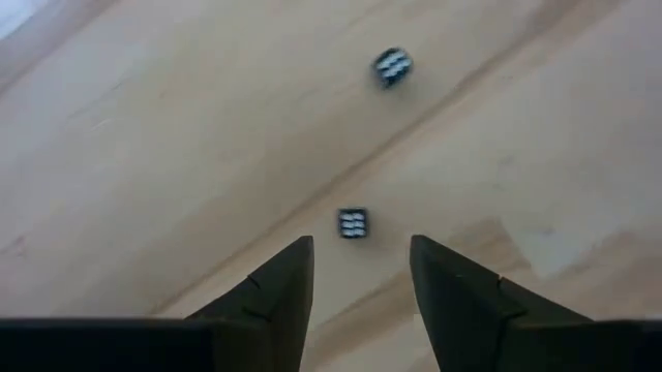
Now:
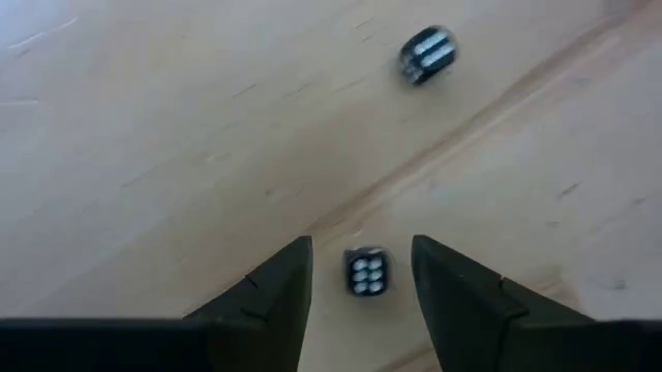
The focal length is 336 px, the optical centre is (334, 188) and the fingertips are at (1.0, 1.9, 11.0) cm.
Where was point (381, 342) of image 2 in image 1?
[365, 271]
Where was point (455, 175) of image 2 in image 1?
[419, 152]
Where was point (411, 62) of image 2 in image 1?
[379, 73]
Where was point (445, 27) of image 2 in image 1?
[402, 48]
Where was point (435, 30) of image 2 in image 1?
[395, 50]
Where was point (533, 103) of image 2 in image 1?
[474, 97]
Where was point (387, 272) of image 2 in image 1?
[367, 221]
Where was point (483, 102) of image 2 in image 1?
[436, 98]
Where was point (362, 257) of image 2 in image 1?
[348, 212]
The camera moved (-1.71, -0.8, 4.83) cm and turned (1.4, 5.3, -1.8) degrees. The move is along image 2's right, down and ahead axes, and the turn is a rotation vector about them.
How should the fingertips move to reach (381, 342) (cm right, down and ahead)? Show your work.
Match in image 1: (365, 271)
Lens distortion: small
Corrected for the turn = (365, 271) rotated by (-1.4, -5.3, 1.8) degrees = (331, 280)
Disparity in y = 280 - 342 = -62 px
Pixels from centre = 280 - 188 = 92 px
Depth = (focal length * move down - pixels from centre * move ahead) / disparity = (336 * (-0.8) - 92 * 4.83) / (-62) = (-268.8 - 444.36) / (-62) = -713.16 / (-62) = 11.5 cm
Right of the camera = (x - centre x) * depth / focal length = (381 - 334) * 11.5 / 336 = 1.6 cm
Down from the camera = (y - centre y) * depth / focal length = (342 - 188) * 11.5 / 336 = 5.3 cm
From the fingertips = (right, down, depth) - fingertips = (1.6, 5.3, 11.5) - (1.0, 1.9, 11.0) = (0.6, 3.4, 0.5) cm
Would closing now pinch that exact spot? no
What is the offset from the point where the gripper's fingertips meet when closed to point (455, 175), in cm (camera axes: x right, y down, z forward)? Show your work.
Match in image 1: (419, 152)
Lens distortion: small
Corrected for the turn = (419, 152) rotated by (-1.4, -5.3, 1.8) degrees = (387, 163)
Disparity in x = 387 - 455 = -68 px
Pixels from centre = 387 - 334 = 53 px
Depth = (focal length * move right - pixels from centre * move ahead) / disparity = (336 * (-1.71) - 53 * 4.83) / (-68) = (-574.56 - 255.99) / (-68) = -830.55 / (-68) = 12.2 cm
Right of the camera = (x - centre x) * depth / focal length = (455 - 334) * 12.2 / 336 = 4.4 cm
Down from the camera = (y - centre y) * depth / focal length = (175 - 188) * 12.2 / 336 = -0.5 cm
From the fingertips = (right, down, depth) - fingertips = (4.4, -0.5, 12.2) - (1.0, 1.9, 11.0) = (3.4, -2.4, 1.2) cm
Would closing now pinch that exact spot? no
